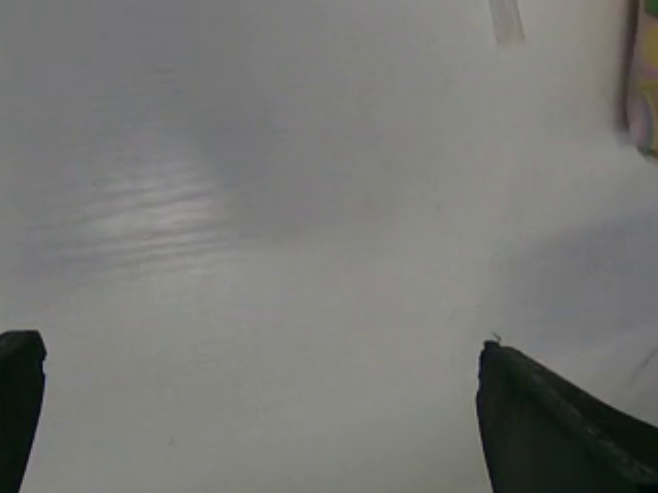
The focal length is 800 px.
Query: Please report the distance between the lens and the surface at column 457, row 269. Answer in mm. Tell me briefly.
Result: Looks like 380mm.
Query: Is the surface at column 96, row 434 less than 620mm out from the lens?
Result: Yes
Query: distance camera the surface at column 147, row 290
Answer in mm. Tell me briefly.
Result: Roughly 294mm from the viewpoint.
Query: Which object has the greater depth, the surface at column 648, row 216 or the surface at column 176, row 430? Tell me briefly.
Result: The surface at column 648, row 216 sits farther back.
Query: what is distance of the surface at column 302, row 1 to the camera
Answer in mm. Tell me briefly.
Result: That's 282mm.
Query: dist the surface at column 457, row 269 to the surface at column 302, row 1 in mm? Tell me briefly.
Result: Looks like 154mm.
